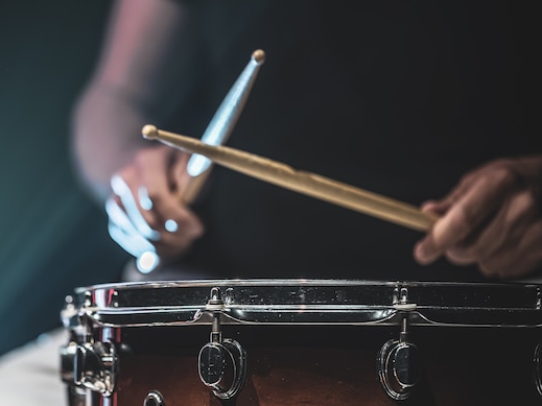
Input: Set the gripper width for the drum lug @ (222, 363): how wide is it? A rough figure will do.
Output: Around 3 cm.
Input: Who's farther from the camera here, the drumstick @ (299, 180) or the drum lug @ (222, 363)?
Output: The drumstick.
Input: If I drew a straight line from the drumstick @ (299, 180) to the drum lug @ (222, 363), how long would it be? A rough figure will do.
Output: Around 17 cm.
